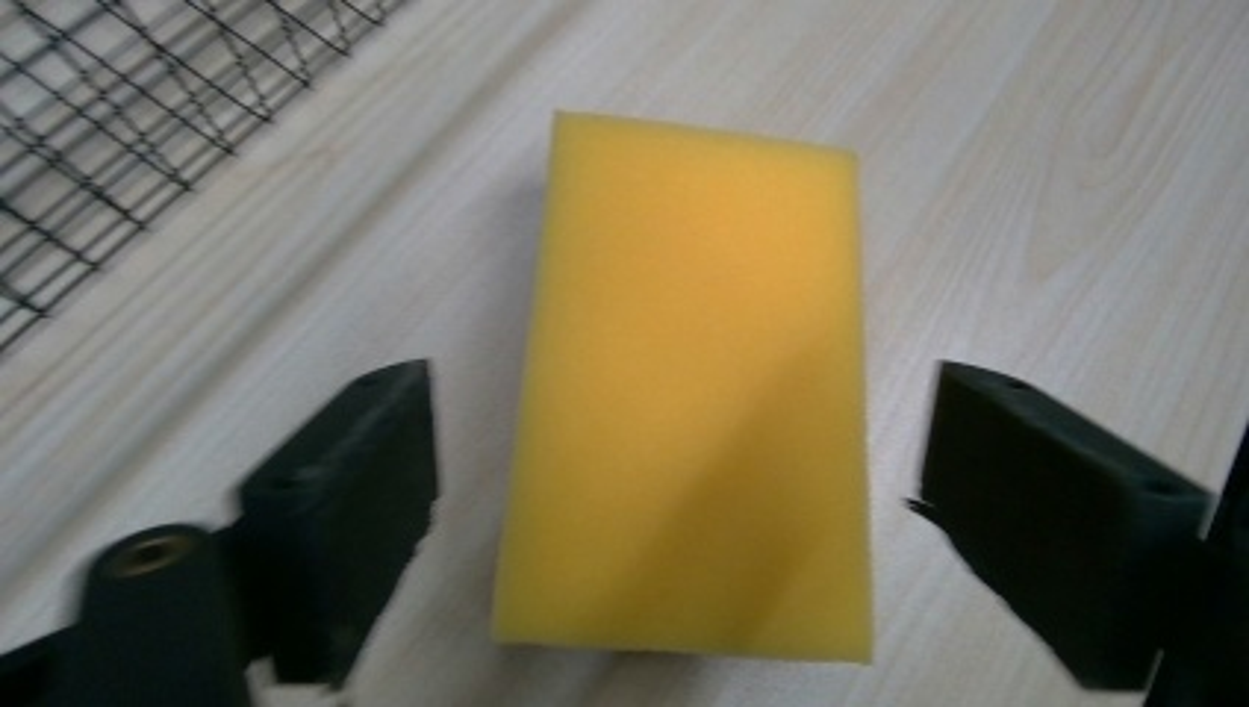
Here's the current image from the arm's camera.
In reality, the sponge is 65 millimeters wide.
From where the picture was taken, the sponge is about 120 millimeters away.
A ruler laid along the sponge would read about 103 millimeters.
